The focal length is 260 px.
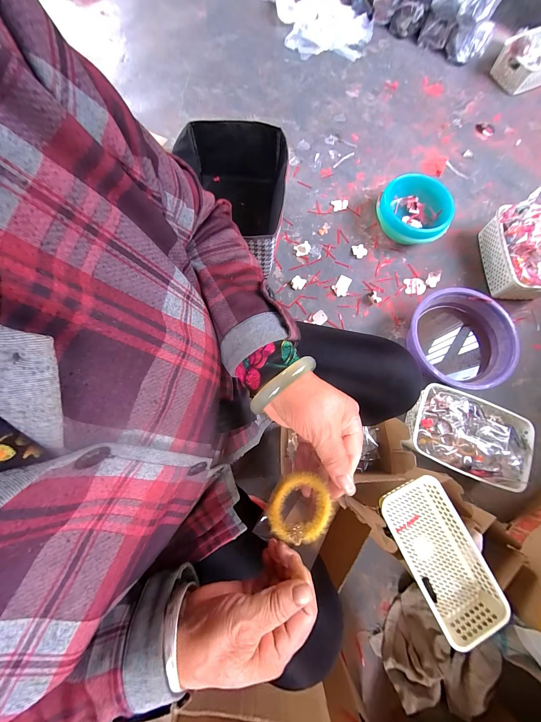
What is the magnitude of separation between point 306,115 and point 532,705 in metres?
1.95

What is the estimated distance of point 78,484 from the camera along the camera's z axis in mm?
151

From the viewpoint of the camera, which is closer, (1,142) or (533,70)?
(1,142)

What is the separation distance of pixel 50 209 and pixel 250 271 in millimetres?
165

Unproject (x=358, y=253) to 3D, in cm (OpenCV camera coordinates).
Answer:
(29.7, -36.2, 88.7)

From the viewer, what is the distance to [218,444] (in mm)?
281

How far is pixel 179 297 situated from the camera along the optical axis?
204 mm

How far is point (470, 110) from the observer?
1.08 m

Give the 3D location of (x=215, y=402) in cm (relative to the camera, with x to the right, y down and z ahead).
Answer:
(-5.2, 3.9, 24.9)

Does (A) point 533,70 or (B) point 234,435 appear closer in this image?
(B) point 234,435

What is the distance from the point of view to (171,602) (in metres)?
0.22

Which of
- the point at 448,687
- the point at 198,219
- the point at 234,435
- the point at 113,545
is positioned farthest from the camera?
the point at 448,687

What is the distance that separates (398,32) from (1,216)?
1.77 metres

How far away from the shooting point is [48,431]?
12.2 cm

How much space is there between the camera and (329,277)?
0.87 metres

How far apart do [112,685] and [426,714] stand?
2.964 ft

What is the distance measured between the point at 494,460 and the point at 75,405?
88.8 cm

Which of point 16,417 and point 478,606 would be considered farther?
point 478,606

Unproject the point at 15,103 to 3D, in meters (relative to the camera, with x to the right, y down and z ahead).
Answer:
(-0.110, -0.111, 0.114)

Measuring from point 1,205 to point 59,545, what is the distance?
0.604 ft

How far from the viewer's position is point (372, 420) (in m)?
0.41

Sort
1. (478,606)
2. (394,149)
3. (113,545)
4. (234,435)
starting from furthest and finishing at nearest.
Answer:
(394,149) → (478,606) → (234,435) → (113,545)

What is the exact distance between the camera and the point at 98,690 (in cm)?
18.7
